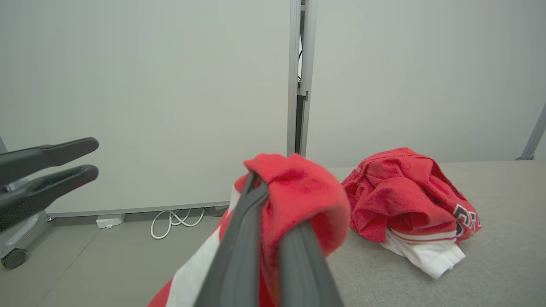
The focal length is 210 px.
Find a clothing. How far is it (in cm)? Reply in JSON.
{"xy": [427, 203], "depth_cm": 21.8}
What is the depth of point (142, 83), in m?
0.622
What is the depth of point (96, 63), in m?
0.585
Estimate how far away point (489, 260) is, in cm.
24.9
